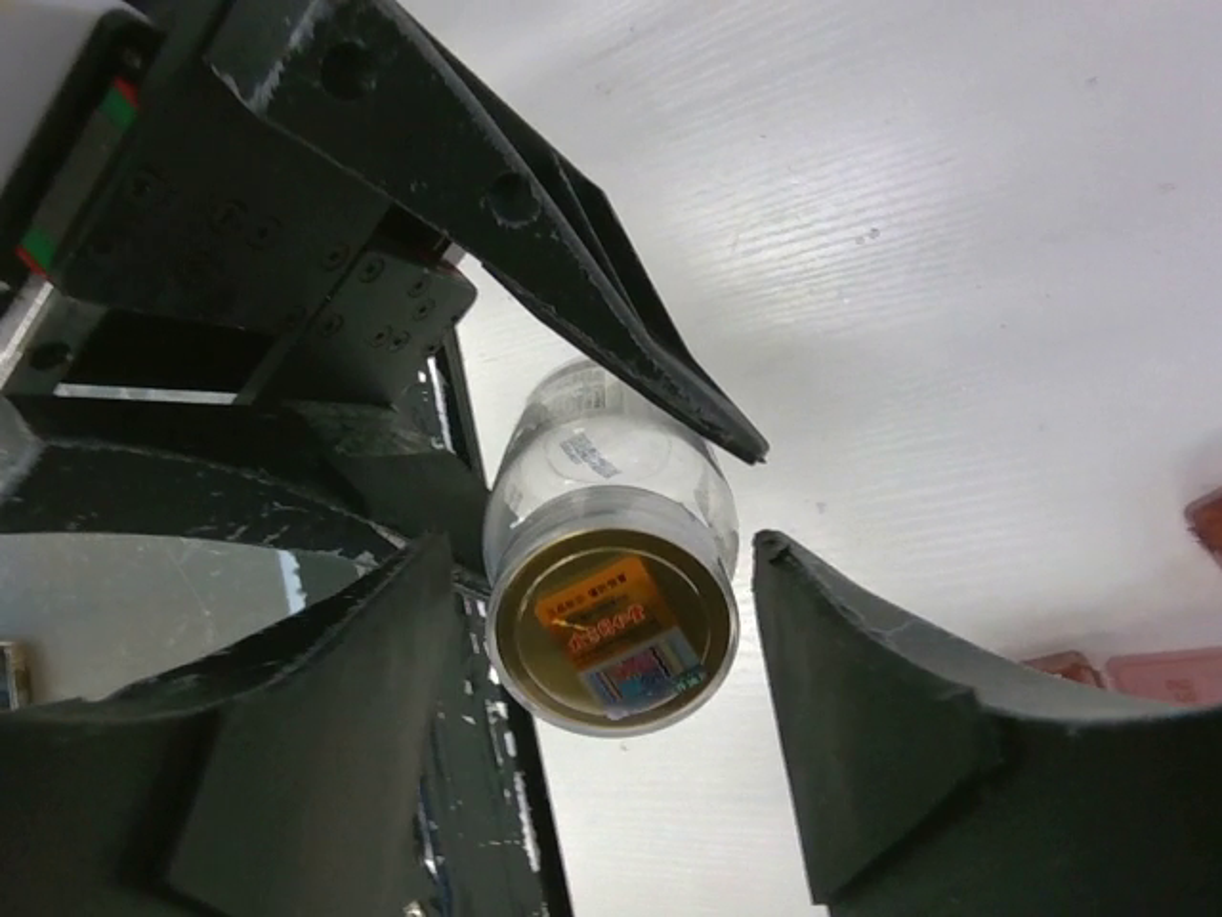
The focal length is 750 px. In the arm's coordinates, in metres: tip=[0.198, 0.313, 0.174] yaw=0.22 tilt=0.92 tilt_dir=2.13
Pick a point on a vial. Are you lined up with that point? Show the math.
Vial: at (613, 520)
Where the gripper would land, going straight down: (601, 545)
Error right in the image ≈ 0.017 m
Error up in the image ≈ 0.009 m
Image right, in the arm's axes = (cos(yaw), sin(yaw)) = (cos(0.22), sin(0.22)) = (0.976, 0.218)
Image up, in the arm's axes = (-sin(yaw), cos(yaw)) = (-0.218, 0.976)
Move = error right · image right + error up · image up = 0.017 · (0.976, 0.218) + 0.009 · (-0.218, 0.976) = (0.015, 0.012) m
New position = tip + move = (0.198, 0.313) + (0.015, 0.012) = (0.213, 0.325) m
Length of the move = √(0.015² + 0.012²) = 0.019 m
Lined up (within 0.02 m)? 0.019 < 0.02, so yes
